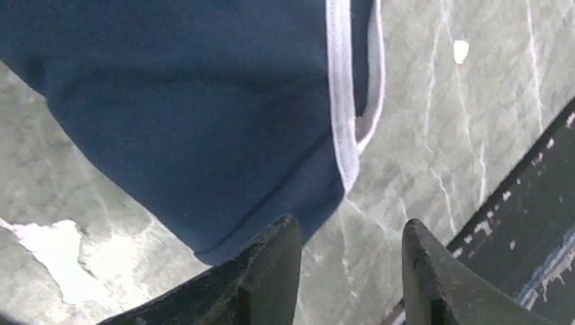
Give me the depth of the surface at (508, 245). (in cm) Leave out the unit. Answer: 27.4
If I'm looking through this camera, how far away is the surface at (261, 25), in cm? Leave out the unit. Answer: 18.7
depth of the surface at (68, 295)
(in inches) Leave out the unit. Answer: 7.3
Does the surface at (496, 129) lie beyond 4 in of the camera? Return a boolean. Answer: True
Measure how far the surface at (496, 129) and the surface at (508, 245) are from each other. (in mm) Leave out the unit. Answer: 66
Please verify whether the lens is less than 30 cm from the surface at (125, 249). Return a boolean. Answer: True
